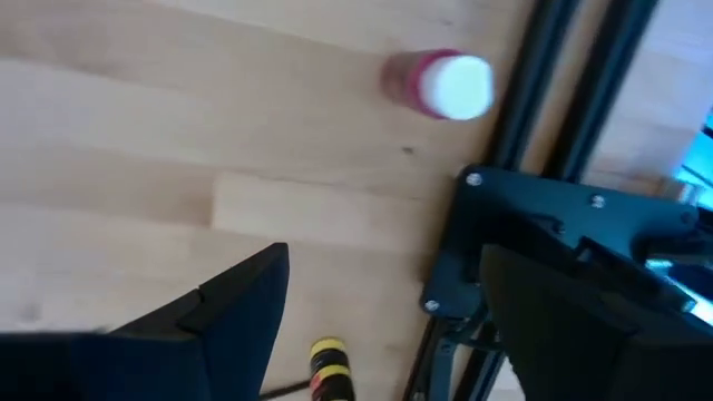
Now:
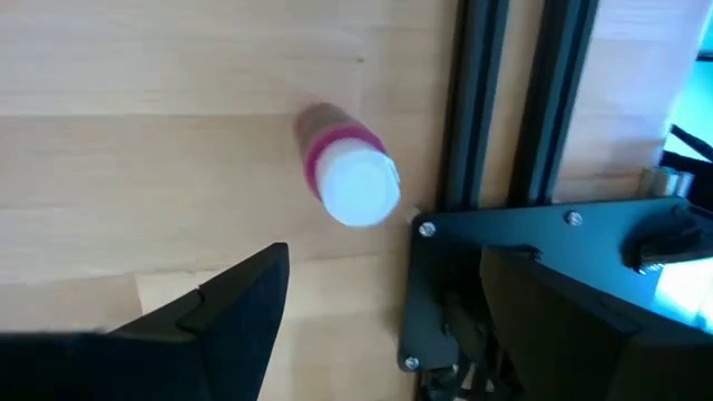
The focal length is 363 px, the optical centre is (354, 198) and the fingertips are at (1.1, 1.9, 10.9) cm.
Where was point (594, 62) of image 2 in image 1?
[640, 73]
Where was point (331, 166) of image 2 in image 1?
[443, 71]
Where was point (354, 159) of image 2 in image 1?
[461, 65]
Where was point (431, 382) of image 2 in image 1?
[443, 329]
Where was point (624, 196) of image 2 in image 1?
[643, 195]
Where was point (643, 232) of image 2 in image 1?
[654, 230]
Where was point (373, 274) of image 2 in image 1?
[415, 217]
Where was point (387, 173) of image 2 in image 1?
[485, 78]
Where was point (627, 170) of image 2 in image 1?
[648, 176]
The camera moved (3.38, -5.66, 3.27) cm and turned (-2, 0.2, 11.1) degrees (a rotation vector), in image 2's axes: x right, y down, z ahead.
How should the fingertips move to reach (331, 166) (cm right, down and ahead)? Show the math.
Same point in image 1: (443, 71)
Lens distortion: small
Corrected for the turn = (443, 71) rotated by (2, -0.2, -11.1) degrees = (415, 42)
Shift in y = 42 − 166 = -124 px
Pixels from centre = 42 − 198 = -156 px
Depth = (focal length × move down − pixels from centre × move ahead) ÷ shift = (363 × (-5.66) − (-156) × 3.27) ÷ (-124) = (-2054.58 − (-510.12)) ÷ (-124) = -1544.46 ÷ (-124) = 12.5 cm
Right of the camera = (x − centre x) × depth ÷ focal length = (331 − 354) × 12.5 ÷ 363 = -0.8 cm
Down from the camera = (y − centre y) × depth ÷ focal length = (166 − 198) × 12.5 ÷ 363 = -1.1 cm
From the fingertips = (right, down, depth) − fingertips = (-0.8, -1.1, 12.5) − (1.1, 1.9, 10.9) = (-1.9, -3.0, 1.6) cm
Would the fingertips close on that exact spot? no
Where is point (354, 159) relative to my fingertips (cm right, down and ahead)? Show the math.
Same point in image 1: (461, 65)
Lens distortion: small
Corrected for the turn = (461, 65) rotated by (2, -0.2, -11.1) degrees = (432, 32)
Shift in y = 32 − 159 = -127 px
Pixels from centre = 32 − 198 = -166 px
Depth = (focal length × move down − pixels from centre × move ahead) ÷ shift = (363 × (-5.66) − (-166) × 3.27) ÷ (-127) = (-2054.58 − (-542.82)) ÷ (-127) = -1511.76 ÷ (-127) = 11.9 cm
Right of the camera = (x − centre x) × depth ÷ focal length = (354 − 354) × 11.9 ÷ 363 = 0.0 cm
Down from the camera = (y − centre y) × depth ÷ focal length = (159 − 198) × 11.9 ÷ 363 = -1.3 cm
From the fingertips = (right, down, depth) − fingertips = (0.0, -1.3, 11.9) − (1.1, 1.9, 10.9) = (-1.1, -3.2, 1.0) cm
Would the fingertips close on that exact spot? no
